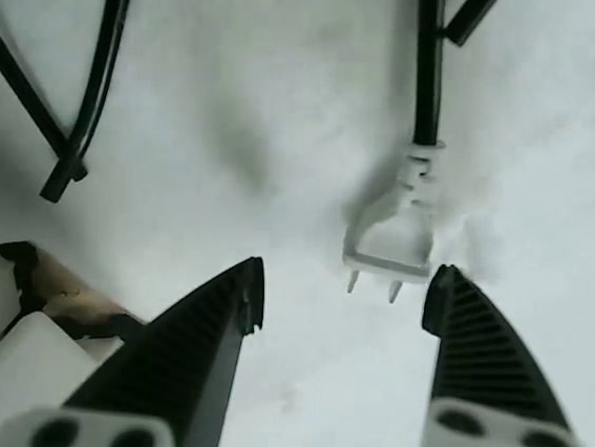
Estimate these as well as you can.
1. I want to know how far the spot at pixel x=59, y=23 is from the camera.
roughly 11.9 centimetres
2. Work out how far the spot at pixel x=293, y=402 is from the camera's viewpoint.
roughly 18.6 centimetres
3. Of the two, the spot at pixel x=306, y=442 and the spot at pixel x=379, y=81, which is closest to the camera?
the spot at pixel x=379, y=81
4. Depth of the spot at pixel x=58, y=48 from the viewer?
roughly 12.2 centimetres
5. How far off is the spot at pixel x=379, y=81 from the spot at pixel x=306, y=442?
roughly 15.1 centimetres
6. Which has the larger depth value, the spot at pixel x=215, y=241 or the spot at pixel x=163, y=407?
the spot at pixel x=215, y=241
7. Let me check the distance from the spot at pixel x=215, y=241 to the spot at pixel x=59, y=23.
roughly 7.4 centimetres
